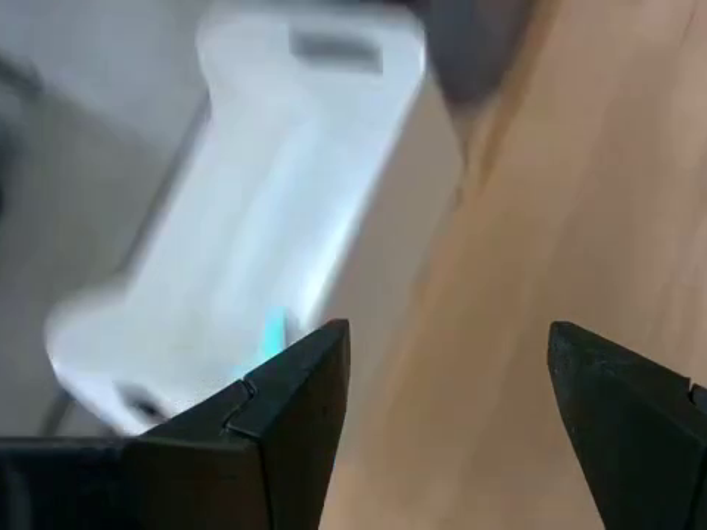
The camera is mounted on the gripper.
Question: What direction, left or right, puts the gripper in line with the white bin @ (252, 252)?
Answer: left

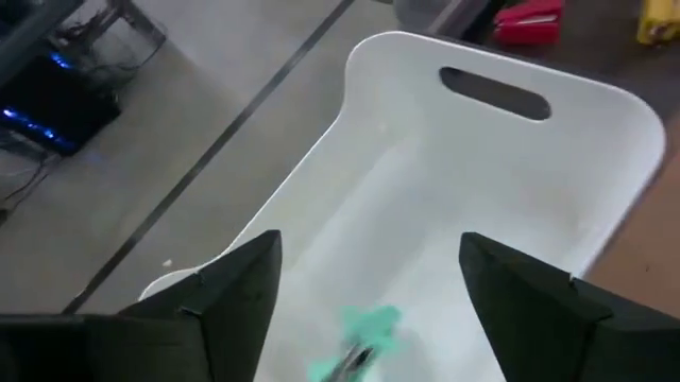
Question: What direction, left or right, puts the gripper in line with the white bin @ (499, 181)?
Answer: right

